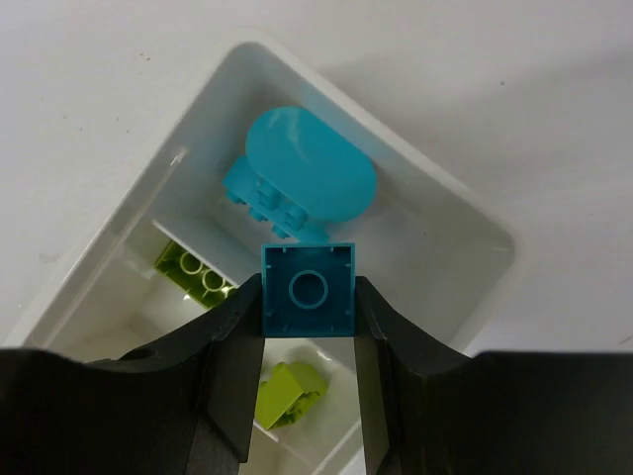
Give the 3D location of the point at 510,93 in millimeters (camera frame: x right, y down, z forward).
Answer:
(109, -83, 225)

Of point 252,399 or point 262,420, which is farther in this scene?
point 262,420

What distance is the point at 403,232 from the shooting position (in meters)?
0.232

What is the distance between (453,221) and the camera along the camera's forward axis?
17.3 cm

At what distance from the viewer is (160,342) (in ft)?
0.275

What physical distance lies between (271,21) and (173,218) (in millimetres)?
132

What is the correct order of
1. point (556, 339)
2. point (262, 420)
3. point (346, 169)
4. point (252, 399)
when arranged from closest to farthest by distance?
point (252, 399), point (346, 169), point (262, 420), point (556, 339)

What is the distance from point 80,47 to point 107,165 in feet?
0.242

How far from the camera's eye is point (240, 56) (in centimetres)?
14.6

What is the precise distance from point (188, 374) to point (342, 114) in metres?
0.112

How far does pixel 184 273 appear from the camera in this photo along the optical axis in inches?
8.62

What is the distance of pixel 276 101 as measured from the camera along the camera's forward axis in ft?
0.592

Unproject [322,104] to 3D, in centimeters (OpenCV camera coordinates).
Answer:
(-0.1, -5.1, 15.3)

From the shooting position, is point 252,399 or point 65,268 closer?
point 252,399

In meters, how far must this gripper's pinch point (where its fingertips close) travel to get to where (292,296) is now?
0.022

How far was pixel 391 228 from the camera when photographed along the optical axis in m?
0.233

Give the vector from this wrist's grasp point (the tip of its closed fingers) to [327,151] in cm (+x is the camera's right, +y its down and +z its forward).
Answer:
(0.7, -5.6, 2.3)

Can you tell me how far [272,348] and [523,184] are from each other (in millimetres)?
181

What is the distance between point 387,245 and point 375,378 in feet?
0.522

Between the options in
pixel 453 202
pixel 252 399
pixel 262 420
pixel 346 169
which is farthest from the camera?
pixel 262 420

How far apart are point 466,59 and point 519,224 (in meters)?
0.102

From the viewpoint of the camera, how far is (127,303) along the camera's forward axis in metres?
0.217

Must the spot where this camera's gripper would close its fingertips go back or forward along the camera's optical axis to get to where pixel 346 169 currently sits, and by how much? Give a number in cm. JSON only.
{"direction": "forward", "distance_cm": 2.3}

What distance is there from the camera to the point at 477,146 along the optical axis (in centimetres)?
22.9

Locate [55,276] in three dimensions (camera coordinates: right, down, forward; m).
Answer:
(-0.107, 0.017, 0.153)

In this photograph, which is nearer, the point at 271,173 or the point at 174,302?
the point at 271,173

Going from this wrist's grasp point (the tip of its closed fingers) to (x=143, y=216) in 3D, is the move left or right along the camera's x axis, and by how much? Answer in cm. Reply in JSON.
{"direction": "left", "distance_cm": 7.3}
